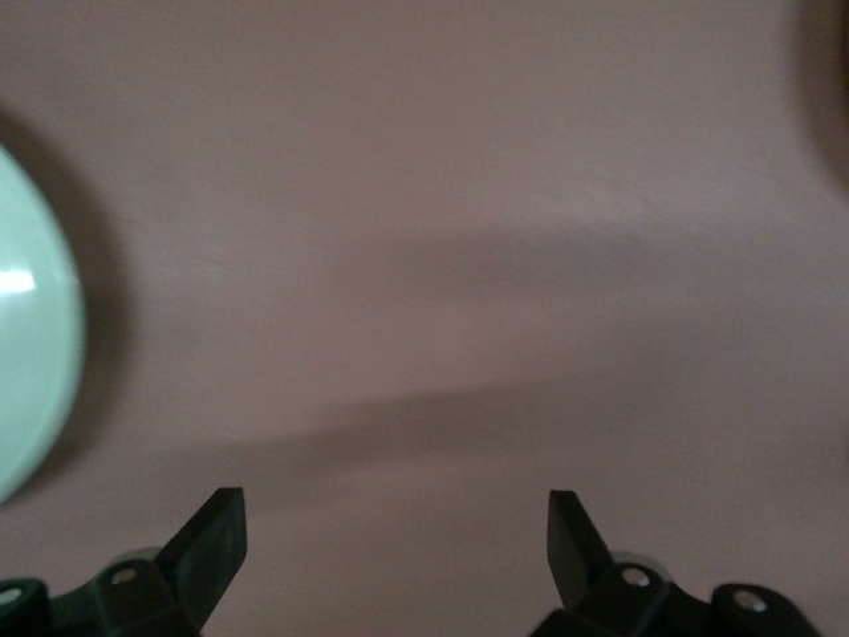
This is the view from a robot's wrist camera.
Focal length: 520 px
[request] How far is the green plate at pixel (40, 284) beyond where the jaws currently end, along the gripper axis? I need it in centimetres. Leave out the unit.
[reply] 6.1
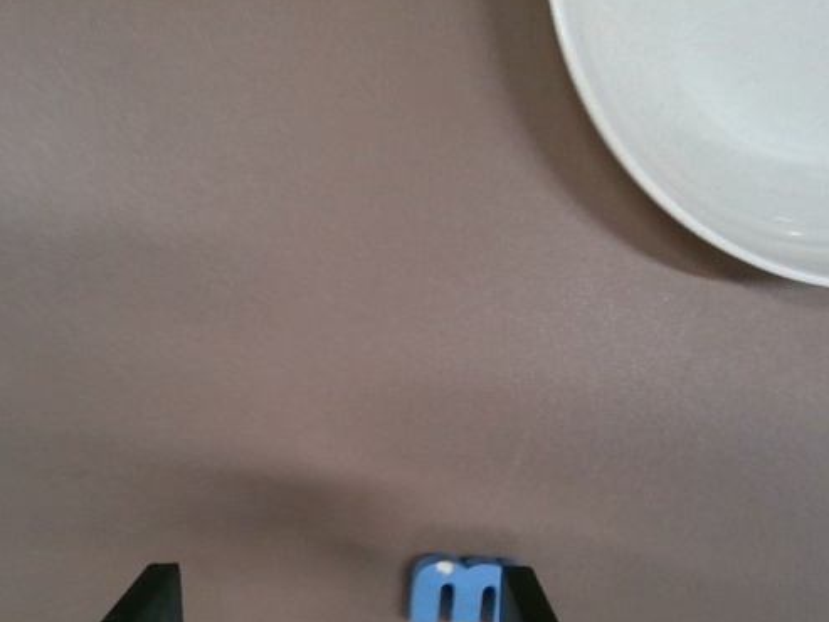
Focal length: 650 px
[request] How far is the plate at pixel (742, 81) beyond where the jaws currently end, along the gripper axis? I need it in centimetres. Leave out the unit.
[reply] 4.9
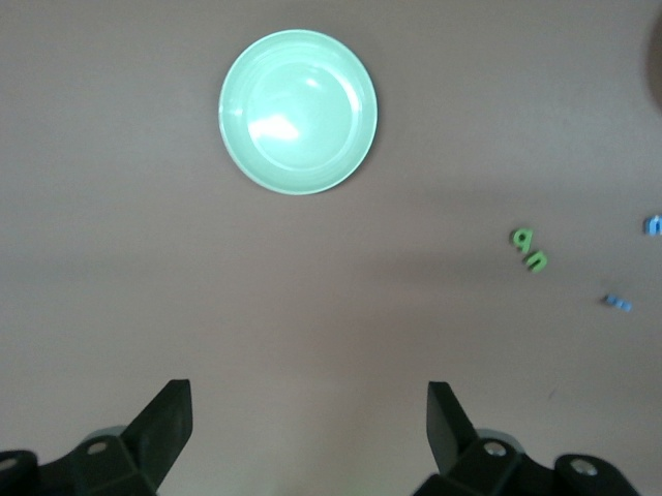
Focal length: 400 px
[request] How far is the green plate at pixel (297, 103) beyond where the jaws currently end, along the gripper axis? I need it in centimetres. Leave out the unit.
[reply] 38.1
